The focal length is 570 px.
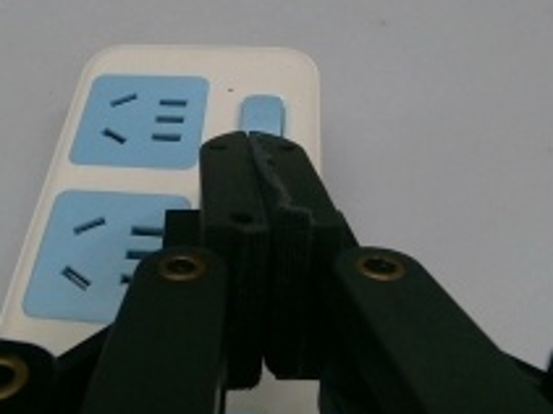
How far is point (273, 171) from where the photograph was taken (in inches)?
3.62

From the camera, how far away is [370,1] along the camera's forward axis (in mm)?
227

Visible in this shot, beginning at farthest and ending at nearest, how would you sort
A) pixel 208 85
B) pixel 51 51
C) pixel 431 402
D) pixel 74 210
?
pixel 51 51 > pixel 208 85 > pixel 74 210 > pixel 431 402

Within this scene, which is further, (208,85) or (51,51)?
(51,51)

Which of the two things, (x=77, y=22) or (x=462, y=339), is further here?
(x=77, y=22)

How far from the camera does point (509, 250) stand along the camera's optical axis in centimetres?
16.7

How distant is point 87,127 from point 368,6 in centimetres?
13.0

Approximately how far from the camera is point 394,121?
19.2 cm

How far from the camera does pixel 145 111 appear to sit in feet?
0.501

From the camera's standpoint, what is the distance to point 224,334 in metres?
0.064

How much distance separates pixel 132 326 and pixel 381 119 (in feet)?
0.479

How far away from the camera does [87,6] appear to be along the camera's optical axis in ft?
0.734

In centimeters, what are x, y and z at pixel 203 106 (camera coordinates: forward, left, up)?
(15.4, 2.0, 2.8)

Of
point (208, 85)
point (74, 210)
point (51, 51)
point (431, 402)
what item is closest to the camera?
point (431, 402)

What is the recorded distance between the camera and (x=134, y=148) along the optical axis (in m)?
0.146

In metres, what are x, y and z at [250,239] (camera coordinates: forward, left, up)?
(0.078, 0.004, -0.004)

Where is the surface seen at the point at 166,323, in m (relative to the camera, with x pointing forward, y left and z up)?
(0.063, 0.012, -0.013)

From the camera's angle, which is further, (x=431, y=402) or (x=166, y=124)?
(x=166, y=124)

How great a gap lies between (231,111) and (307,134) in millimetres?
22

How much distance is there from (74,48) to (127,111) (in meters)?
0.076

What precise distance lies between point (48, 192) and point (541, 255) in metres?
0.134

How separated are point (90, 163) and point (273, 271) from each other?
80 millimetres

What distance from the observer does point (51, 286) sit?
12.3cm
